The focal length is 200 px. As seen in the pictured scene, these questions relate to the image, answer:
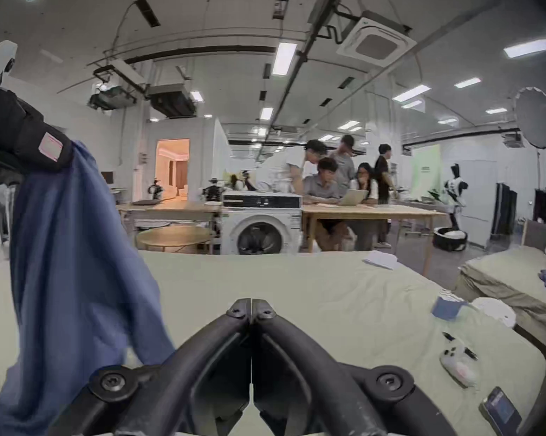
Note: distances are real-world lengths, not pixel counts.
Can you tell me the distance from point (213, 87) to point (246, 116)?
2.016 metres

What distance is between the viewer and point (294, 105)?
8220 mm

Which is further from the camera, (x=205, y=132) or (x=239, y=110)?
(x=239, y=110)

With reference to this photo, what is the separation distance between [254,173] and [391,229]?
3651 mm

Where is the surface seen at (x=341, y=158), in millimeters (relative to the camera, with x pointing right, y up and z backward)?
(927, 783, -2502)

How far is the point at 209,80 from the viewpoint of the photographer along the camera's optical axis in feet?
20.372

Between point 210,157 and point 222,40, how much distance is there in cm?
353.5

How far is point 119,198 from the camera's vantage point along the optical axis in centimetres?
458.5

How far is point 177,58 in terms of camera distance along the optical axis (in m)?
4.465

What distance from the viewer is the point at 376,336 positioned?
396 mm

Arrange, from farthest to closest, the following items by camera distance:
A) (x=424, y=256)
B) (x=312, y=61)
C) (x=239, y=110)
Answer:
(x=239, y=110) > (x=312, y=61) > (x=424, y=256)

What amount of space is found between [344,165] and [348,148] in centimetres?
23.7

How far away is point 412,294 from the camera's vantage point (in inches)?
22.84

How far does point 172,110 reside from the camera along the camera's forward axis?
4780 mm

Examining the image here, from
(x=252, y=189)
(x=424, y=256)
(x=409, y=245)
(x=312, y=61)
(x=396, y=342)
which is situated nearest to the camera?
(x=396, y=342)

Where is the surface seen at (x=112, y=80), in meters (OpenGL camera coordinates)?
(-4.169, 3.739, -3.273)

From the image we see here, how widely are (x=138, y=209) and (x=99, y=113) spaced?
5.217 m

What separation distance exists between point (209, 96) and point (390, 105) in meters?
7.364

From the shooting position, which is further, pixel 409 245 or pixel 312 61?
pixel 312 61

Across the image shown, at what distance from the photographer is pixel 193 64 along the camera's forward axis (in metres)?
5.053

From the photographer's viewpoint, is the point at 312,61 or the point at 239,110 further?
the point at 239,110

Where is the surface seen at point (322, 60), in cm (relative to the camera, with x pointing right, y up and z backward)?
(176.7, 509.2, -507.8)

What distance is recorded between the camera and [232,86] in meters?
6.969
